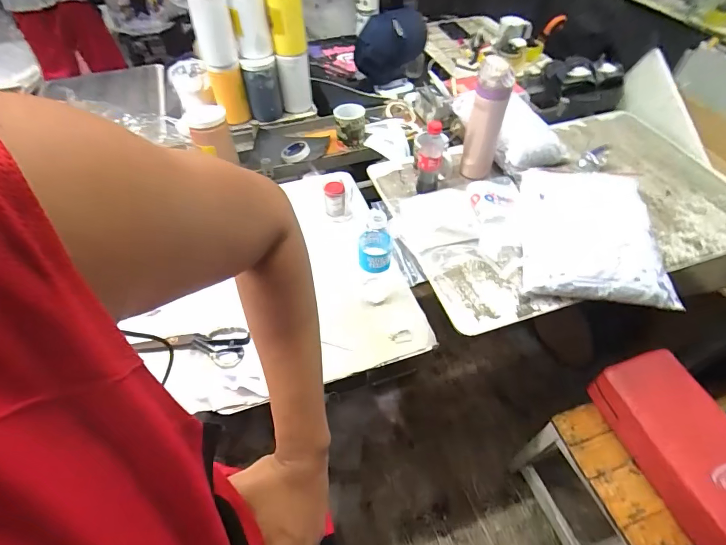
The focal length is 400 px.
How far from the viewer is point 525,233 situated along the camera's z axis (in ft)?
2.875

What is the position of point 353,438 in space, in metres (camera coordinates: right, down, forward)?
(-0.034, 0.565, 1.344)

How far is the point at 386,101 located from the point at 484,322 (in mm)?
829

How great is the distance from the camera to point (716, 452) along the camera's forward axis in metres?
0.814

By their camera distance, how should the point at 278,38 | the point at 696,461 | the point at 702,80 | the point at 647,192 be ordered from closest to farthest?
the point at 696,461 < the point at 647,192 < the point at 278,38 < the point at 702,80

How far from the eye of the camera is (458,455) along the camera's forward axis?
53.28 inches

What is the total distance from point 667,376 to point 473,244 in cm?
54.9

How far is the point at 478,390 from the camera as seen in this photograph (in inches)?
58.72

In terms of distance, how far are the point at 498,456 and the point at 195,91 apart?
4.977 feet

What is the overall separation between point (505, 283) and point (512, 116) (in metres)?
0.469

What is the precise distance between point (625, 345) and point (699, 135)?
69.4 cm

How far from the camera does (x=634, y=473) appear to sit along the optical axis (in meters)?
0.899

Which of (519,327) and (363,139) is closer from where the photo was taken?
(363,139)

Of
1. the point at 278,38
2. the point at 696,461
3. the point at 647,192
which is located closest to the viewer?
the point at 696,461

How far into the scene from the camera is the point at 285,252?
0.357 metres

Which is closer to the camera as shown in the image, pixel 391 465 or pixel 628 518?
pixel 628 518

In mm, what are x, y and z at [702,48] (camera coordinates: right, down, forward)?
(1045, -690, 1229)

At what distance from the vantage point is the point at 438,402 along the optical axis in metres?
1.478

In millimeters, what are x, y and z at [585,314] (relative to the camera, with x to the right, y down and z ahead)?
(763, 145, 1361)

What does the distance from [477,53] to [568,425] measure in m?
1.279

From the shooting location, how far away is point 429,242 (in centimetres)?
87.6

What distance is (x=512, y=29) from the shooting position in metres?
1.437

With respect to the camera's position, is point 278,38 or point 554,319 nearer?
point 278,38
